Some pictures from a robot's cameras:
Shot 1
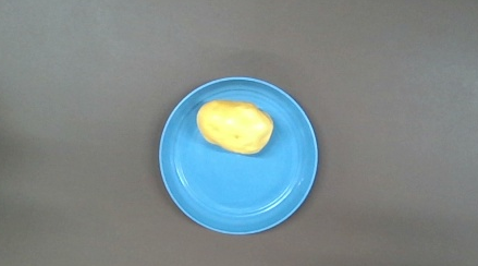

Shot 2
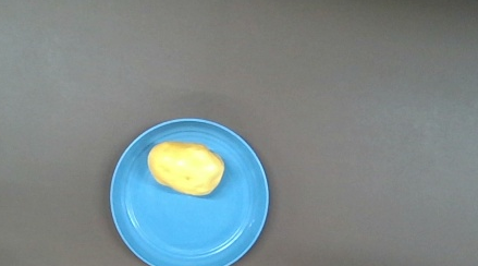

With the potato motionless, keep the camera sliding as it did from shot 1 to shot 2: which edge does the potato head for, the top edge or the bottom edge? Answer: the bottom edge
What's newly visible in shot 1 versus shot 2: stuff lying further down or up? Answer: down
